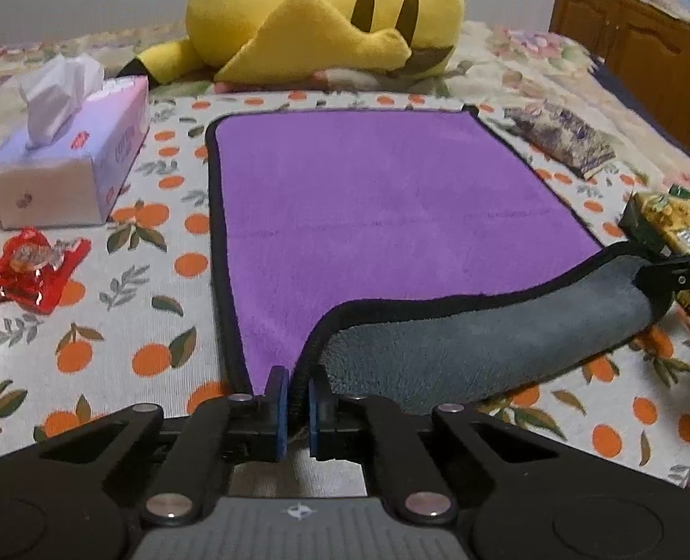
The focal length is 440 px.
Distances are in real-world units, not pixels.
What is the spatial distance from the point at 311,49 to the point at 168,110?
175mm

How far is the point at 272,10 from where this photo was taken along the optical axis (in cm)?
40.6

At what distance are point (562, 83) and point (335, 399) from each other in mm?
870

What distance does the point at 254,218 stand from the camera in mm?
283

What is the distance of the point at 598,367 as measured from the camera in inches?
9.07

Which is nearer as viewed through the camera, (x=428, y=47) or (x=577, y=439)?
(x=577, y=439)

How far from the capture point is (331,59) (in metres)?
0.469

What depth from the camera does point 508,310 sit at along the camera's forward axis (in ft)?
0.757

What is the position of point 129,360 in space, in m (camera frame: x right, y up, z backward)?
(-0.106, -0.041, -0.197)

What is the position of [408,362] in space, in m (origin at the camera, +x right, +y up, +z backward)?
(0.028, -0.035, -0.185)

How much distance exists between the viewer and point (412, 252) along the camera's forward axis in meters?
0.279

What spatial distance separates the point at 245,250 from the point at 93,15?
5.079 ft

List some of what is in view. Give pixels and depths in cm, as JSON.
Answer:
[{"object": "bed", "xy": [156, 338], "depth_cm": 20.9}, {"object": "purple towel", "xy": [385, 197], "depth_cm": 32.0}]

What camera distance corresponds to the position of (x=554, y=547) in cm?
4.8

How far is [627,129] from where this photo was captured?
62.1cm

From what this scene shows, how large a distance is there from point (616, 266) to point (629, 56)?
1525 millimetres

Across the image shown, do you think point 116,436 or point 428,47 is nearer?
point 116,436

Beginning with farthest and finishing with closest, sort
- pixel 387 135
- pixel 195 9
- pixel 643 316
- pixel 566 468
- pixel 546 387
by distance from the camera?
1. pixel 195 9
2. pixel 387 135
3. pixel 643 316
4. pixel 546 387
5. pixel 566 468
